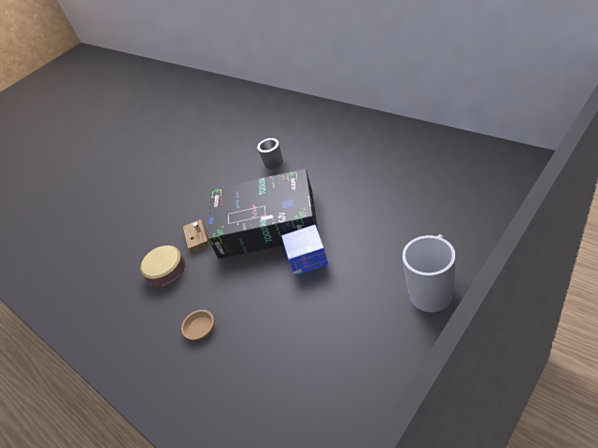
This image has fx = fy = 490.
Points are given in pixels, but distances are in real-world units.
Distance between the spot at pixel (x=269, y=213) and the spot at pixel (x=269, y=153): 22 centimetres
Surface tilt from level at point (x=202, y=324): 0 deg
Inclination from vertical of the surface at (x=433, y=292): 2 deg
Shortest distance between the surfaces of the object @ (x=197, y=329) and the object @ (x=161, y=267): 10 centimetres
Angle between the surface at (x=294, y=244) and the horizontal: 0 deg
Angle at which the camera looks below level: 44 deg
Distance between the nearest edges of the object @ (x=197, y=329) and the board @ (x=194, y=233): 16 centimetres
